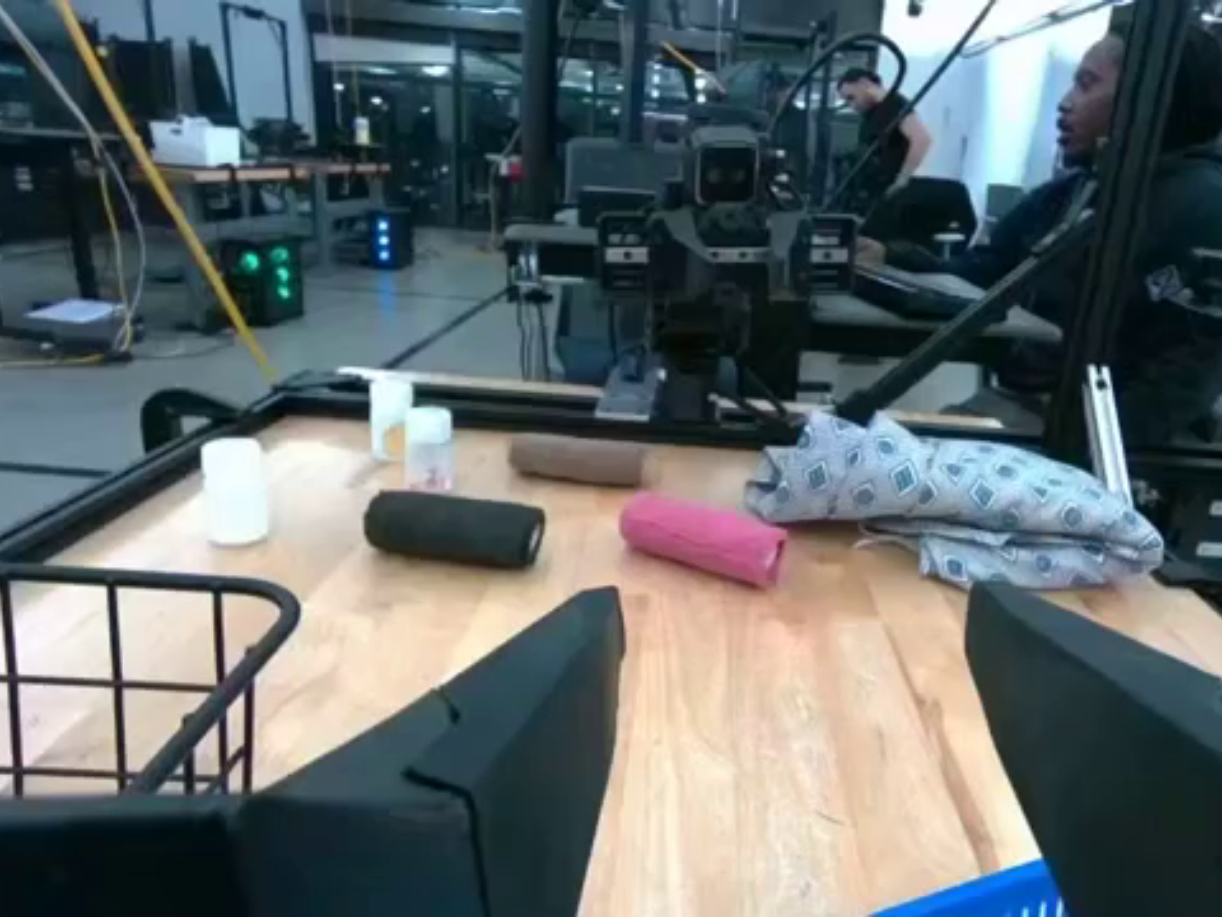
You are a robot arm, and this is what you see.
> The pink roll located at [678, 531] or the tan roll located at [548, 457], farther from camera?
It would be the tan roll.
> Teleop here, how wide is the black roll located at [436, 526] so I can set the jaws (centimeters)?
Maybe 3.7cm.
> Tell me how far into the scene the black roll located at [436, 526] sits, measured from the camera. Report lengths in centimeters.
The black roll located at [436, 526] sits about 50.0cm away.
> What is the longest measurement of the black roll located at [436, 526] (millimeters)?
I'd put the black roll located at [436, 526] at 109mm.
